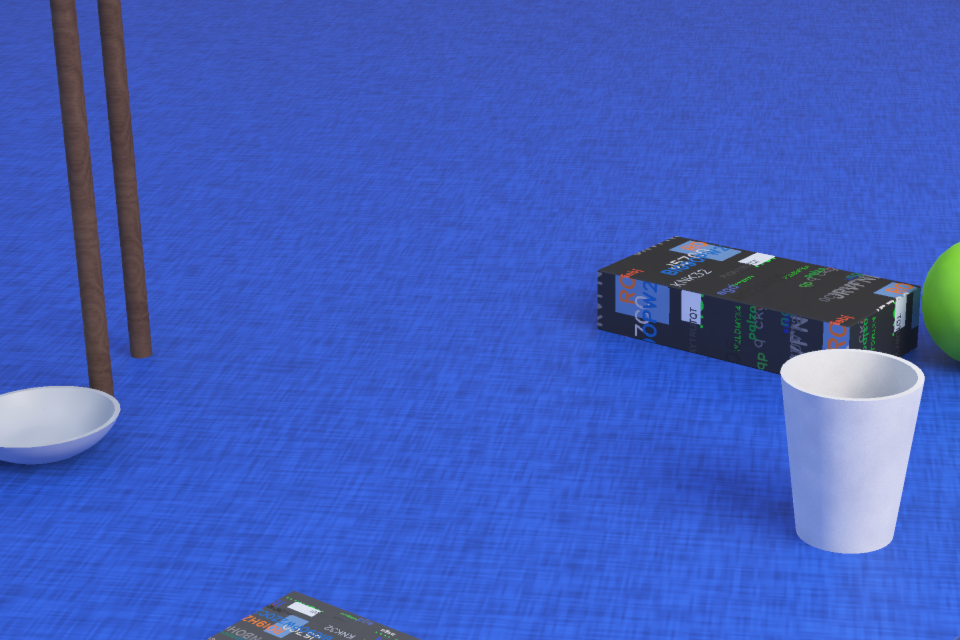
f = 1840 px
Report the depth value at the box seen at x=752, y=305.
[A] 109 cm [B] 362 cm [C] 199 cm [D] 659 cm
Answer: [A]
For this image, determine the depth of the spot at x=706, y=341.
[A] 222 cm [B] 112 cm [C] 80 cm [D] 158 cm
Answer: [B]
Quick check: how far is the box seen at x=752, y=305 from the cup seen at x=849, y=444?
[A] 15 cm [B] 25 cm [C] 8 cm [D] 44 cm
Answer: [B]
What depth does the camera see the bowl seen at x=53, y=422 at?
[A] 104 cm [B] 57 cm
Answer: [A]
